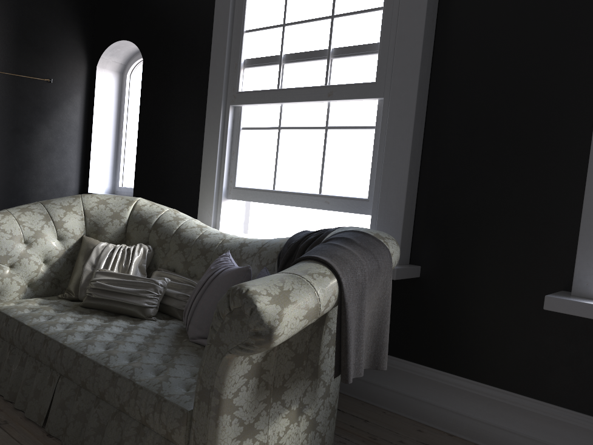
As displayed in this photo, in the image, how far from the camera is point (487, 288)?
296 cm

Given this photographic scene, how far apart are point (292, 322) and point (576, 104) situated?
1.92 meters

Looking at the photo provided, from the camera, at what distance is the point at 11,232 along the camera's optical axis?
345 centimetres

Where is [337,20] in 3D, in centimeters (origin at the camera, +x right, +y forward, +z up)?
(27, 355, 132)

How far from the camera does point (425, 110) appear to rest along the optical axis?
3.21 meters

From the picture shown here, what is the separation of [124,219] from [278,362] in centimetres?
219

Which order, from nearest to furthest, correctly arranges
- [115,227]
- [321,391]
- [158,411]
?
[158,411] < [321,391] < [115,227]

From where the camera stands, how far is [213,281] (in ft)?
9.30

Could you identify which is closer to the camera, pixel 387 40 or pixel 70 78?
pixel 387 40

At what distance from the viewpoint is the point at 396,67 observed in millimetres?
3200

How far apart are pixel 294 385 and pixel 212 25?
3322 millimetres

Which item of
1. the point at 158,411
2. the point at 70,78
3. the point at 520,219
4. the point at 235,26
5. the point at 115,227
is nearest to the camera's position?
the point at 158,411

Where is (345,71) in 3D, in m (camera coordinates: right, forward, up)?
(0.31, 3.50, 0.97)

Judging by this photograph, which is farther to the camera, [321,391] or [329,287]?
[321,391]

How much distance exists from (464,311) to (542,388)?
21.9 inches

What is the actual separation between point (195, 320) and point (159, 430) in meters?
0.76

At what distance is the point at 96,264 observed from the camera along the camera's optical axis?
3.52 meters

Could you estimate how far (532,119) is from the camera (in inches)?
112

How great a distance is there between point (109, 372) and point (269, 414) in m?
0.79

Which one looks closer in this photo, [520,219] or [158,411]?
[158,411]

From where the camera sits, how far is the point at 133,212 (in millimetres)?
3866

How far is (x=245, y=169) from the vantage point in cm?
415

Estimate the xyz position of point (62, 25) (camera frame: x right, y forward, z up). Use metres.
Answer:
(-2.33, 5.40, 1.96)
